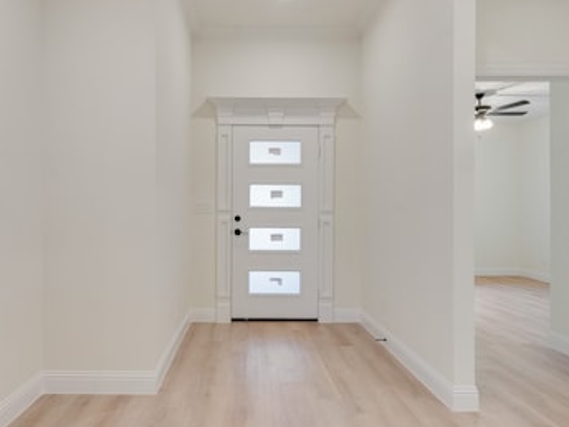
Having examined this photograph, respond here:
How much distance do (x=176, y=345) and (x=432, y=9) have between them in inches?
122

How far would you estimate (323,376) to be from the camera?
329cm

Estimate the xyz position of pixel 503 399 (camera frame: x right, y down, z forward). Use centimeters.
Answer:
(135, 116, 298)

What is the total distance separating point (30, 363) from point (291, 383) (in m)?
1.68

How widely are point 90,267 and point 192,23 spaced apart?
2631 millimetres

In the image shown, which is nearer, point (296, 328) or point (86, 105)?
point (86, 105)

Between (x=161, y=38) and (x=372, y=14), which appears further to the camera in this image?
(x=372, y=14)

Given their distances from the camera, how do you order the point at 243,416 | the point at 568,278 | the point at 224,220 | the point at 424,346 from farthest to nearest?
1. the point at 224,220
2. the point at 568,278
3. the point at 424,346
4. the point at 243,416

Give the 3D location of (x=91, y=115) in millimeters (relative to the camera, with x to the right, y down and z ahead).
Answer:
(-1245, -631, 2868)

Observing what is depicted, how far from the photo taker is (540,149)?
832cm

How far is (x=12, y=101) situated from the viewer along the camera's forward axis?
8.11 feet

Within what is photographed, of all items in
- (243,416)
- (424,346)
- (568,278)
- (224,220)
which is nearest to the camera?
(243,416)

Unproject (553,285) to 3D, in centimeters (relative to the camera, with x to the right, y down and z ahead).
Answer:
(225, 61, 409)

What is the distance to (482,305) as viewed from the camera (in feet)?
19.8

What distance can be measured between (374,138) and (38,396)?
3413 millimetres

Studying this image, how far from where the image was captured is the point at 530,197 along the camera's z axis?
853 cm

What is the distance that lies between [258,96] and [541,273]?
6.15 m

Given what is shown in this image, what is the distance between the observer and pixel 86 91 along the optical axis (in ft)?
9.40

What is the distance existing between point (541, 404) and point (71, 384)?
115 inches

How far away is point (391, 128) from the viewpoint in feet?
12.8

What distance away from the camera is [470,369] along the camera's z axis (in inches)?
111

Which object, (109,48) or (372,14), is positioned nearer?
(109,48)

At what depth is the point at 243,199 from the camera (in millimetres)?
4809
